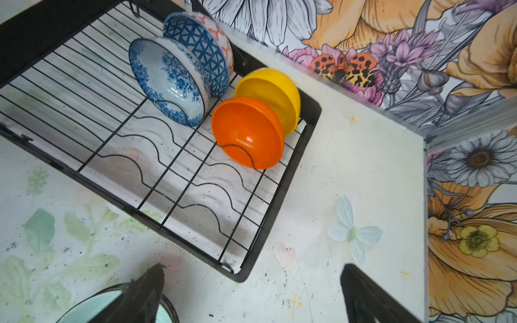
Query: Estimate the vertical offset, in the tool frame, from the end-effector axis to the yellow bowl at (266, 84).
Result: up 7.4 centimeters
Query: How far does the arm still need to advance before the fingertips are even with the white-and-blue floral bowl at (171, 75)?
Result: 25.9 centimeters
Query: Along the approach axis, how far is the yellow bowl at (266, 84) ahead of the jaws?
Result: 22.8 centimeters
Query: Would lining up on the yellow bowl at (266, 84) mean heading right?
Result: yes
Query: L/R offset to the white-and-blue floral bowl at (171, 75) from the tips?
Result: left 12.6 centimeters
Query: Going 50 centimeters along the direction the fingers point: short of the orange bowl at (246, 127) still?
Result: no
